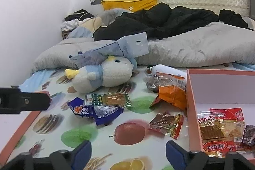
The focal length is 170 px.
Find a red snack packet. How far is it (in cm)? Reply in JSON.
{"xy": [166, 124], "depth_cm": 43.6}
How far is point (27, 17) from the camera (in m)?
1.259
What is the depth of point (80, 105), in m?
0.542
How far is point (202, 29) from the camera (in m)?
0.809
